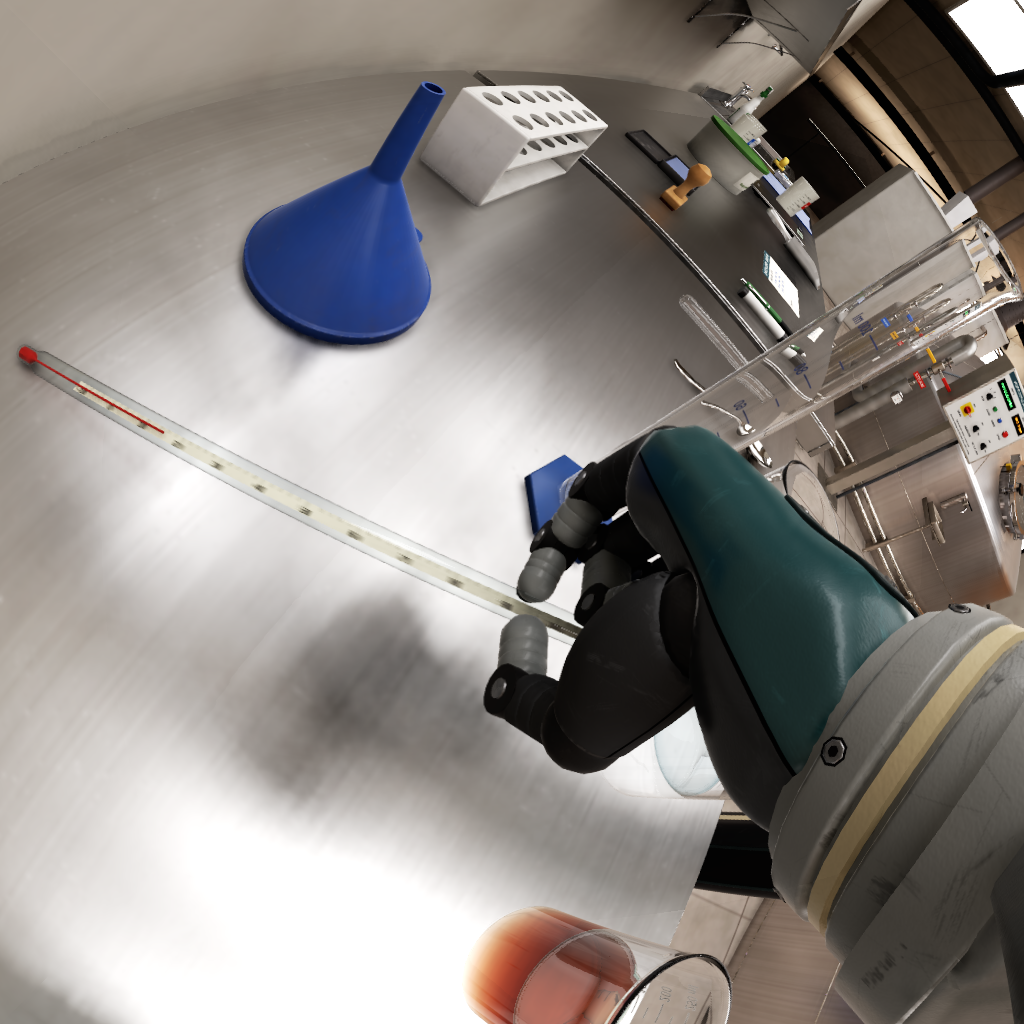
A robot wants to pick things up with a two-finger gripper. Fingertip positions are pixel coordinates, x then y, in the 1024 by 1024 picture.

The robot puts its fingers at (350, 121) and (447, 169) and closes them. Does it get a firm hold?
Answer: Yes

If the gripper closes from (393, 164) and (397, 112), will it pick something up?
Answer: Yes

